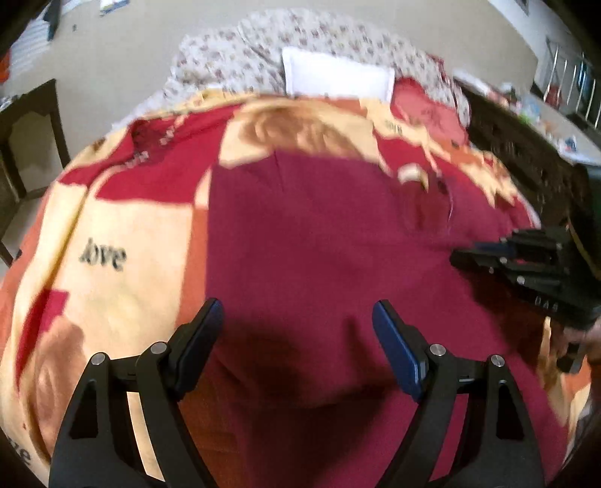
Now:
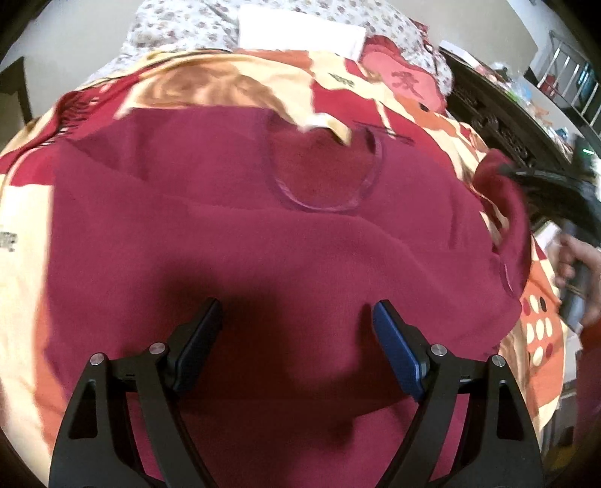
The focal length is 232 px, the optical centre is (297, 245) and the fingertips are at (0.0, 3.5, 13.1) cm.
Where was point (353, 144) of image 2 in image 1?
[429, 191]
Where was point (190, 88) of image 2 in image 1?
[288, 134]
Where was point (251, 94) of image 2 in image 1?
[338, 142]
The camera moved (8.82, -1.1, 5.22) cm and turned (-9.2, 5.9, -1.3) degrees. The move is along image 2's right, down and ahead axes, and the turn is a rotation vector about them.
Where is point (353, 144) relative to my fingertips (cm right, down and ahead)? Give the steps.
Same point in image 1: (429, 191)
Lens distortion: too large to triangulate
Depth by eye ≈ 18.4 cm
Right of the camera ≈ 4.8 cm
Down from the camera ≈ -8.8 cm
Offset = (right, down, depth) - fingertips = (4.8, -8.8, 18.4) - (0.0, 3.5, 13.1) = (4.8, -12.3, 5.3) cm
Between the fingers? no
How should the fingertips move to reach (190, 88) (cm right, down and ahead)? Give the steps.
Same point in image 1: (288, 134)
Lens distortion: too large to triangulate
Depth by eye ≈ 20.0 cm
Right of the camera ≈ -12.3 cm
Down from the camera ≈ -18.0 cm
Offset = (right, down, depth) - fingertips = (-12.3, -18.0, 20.0) - (0.0, 3.5, 13.1) = (-12.3, -21.5, 6.9) cm
Between the fingers? no
